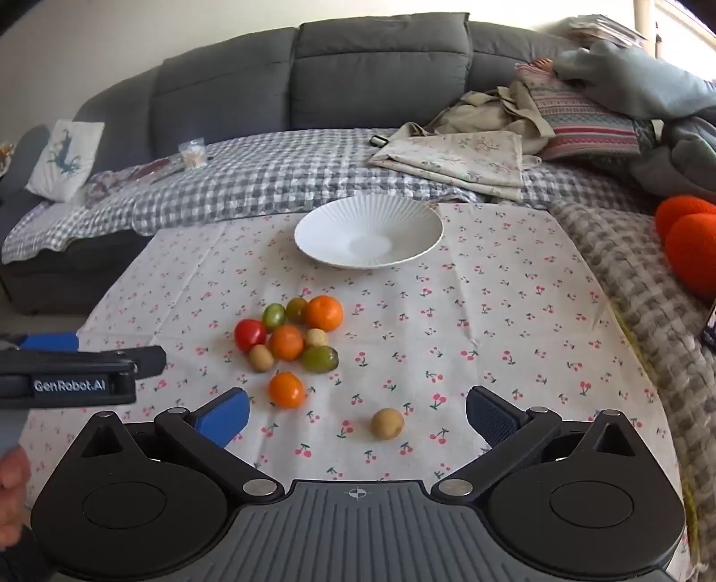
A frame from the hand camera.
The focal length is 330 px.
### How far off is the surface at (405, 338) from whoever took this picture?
Around 35.1 centimeters.

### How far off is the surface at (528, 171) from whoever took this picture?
Around 58.1 centimeters.

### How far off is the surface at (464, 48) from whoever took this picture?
Around 78.2 centimeters.

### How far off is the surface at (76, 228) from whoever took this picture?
Around 67.1 centimeters.

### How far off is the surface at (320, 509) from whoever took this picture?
Around 5.1 centimeters.

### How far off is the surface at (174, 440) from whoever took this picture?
Around 7.0 centimeters.

